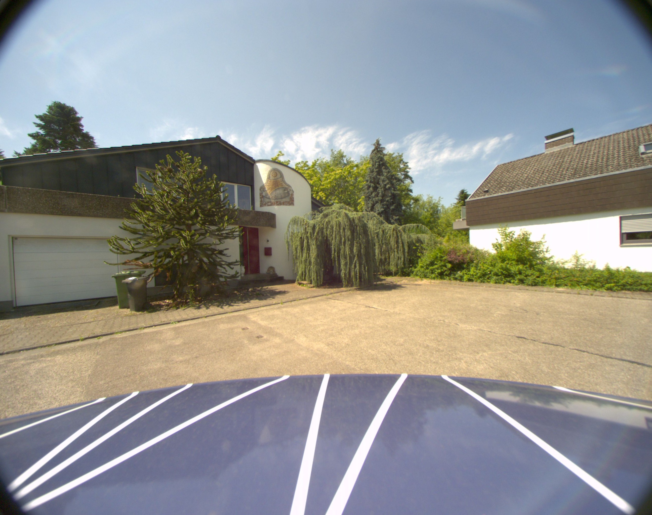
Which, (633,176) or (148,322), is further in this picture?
(633,176)

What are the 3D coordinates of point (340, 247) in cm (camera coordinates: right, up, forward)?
(51, 52, 906)

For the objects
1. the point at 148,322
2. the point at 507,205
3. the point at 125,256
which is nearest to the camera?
the point at 148,322

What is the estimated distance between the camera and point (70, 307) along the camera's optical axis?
7348 mm

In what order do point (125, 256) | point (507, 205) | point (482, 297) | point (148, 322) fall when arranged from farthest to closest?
1. point (507, 205)
2. point (125, 256)
3. point (482, 297)
4. point (148, 322)

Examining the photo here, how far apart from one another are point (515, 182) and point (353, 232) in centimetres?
985

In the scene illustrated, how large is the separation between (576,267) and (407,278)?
5.89 m

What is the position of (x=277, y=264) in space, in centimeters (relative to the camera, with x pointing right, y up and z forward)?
(-267, -25, 1227)

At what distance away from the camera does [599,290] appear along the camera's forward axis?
7039 mm

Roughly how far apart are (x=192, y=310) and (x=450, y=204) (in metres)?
64.1

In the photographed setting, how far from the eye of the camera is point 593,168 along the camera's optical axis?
986 cm

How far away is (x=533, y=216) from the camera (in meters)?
10.7

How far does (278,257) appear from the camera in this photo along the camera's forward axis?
12.3 meters

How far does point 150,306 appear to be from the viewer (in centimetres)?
764

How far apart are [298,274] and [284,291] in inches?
60.5

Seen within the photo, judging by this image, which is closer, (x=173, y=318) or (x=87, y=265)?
(x=173, y=318)

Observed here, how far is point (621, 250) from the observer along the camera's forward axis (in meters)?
8.85

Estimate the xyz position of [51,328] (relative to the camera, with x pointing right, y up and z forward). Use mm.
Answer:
(-6639, -1637, 5513)

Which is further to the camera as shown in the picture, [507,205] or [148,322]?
[507,205]

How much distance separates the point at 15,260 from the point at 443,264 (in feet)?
49.9

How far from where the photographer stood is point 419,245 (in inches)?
506

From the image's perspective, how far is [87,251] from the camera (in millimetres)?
7669

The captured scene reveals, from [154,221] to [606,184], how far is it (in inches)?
681
